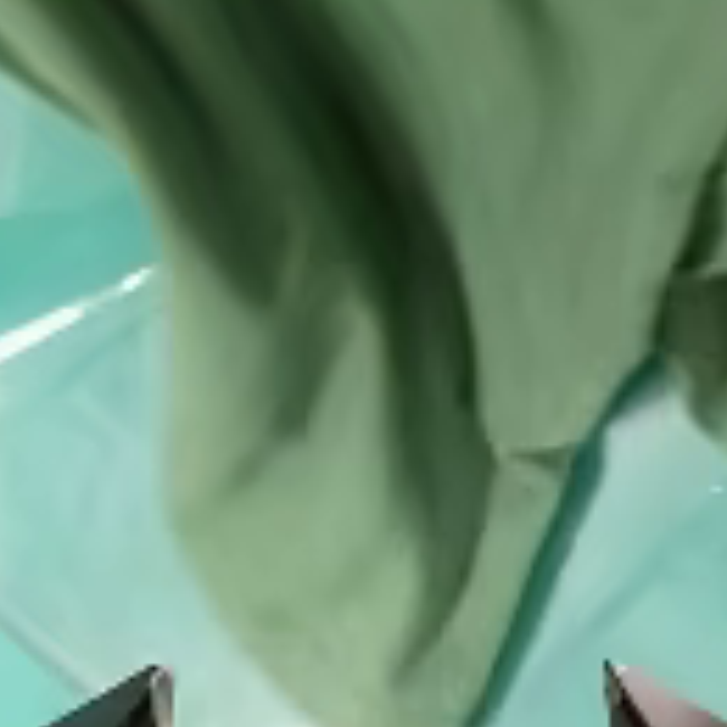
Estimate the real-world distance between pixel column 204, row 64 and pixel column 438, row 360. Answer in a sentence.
The actual distance between pixel column 204, row 64 and pixel column 438, row 360 is close to 7.7 centimeters.

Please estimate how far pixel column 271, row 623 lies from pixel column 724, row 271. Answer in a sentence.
The segment joining pixel column 271, row 623 and pixel column 724, row 271 has a length of 13.5 centimeters.

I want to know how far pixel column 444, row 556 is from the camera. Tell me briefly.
The depth of pixel column 444, row 556 is 27.3 centimeters.

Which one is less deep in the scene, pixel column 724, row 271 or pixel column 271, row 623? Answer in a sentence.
Of pixel column 724, row 271 and pixel column 271, row 623, the shallower in depth is pixel column 724, row 271.

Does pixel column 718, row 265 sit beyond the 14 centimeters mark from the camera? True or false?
true

